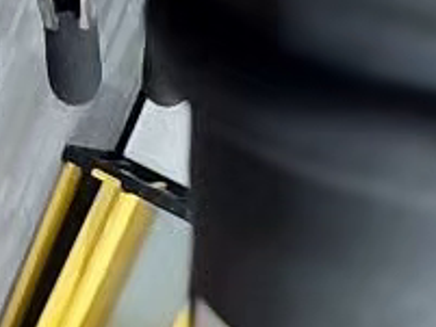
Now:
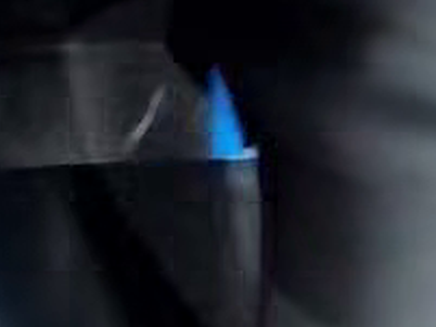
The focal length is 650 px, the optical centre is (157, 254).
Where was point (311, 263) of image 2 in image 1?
on the gripper
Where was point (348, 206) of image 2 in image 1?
on the gripper
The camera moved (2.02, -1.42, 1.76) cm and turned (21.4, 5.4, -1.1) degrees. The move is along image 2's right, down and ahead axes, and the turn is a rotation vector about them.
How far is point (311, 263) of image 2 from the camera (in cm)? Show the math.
Match in image 1: it moves with the camera, so can't triangulate
Depth by eye ≈ 7.5 cm
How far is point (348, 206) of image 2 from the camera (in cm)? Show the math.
Match in image 1: it moves with the camera, so can't triangulate
Depth by eye ≈ 6.8 cm
